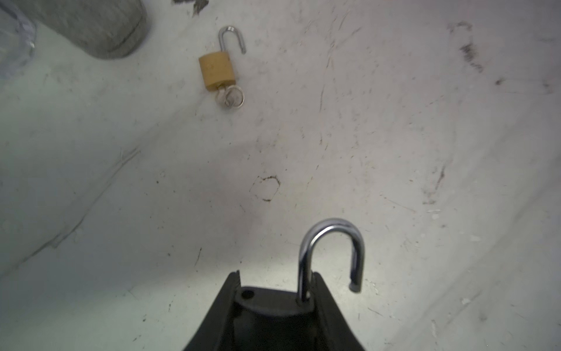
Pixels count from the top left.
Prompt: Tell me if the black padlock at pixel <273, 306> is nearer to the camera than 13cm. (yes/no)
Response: yes

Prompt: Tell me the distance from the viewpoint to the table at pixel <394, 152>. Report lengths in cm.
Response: 16.6

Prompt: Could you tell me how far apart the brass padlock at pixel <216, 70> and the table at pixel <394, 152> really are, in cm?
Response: 15.9

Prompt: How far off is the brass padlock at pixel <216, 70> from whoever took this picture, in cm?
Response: 15.7

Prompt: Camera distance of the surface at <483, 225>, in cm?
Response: 16.2

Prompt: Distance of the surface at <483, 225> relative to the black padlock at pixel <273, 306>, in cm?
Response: 19.3

